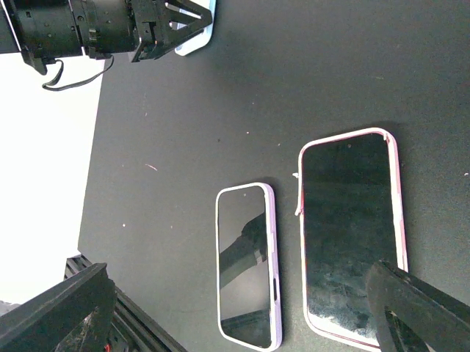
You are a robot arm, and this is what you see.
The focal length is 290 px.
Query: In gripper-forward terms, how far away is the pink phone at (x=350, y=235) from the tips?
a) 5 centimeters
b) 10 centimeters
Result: b)
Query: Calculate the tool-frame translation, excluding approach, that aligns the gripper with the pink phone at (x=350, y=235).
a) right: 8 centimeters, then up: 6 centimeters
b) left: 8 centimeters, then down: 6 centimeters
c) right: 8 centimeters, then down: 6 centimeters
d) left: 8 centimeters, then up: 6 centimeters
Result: c)
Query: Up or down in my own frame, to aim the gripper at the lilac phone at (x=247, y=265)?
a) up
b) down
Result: b)
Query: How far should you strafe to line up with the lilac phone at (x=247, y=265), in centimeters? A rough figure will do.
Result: right: 1 centimeter
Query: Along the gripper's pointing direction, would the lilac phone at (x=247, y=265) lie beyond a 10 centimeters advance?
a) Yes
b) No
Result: a)
